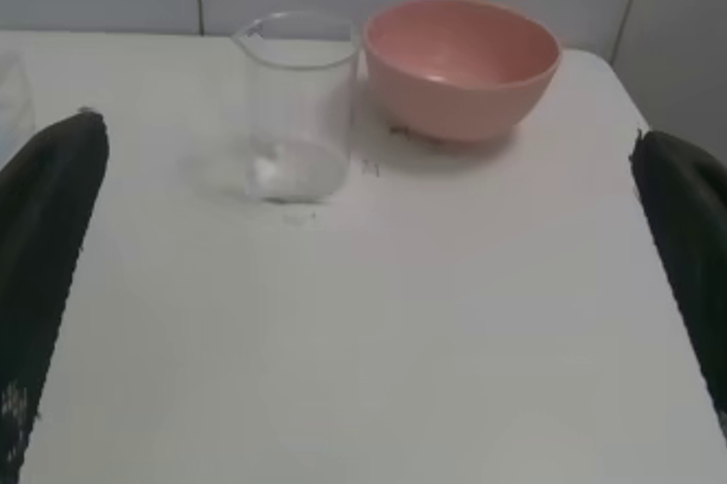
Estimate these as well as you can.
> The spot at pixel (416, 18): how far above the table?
0.058 m.
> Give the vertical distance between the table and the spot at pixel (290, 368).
0.000 m.
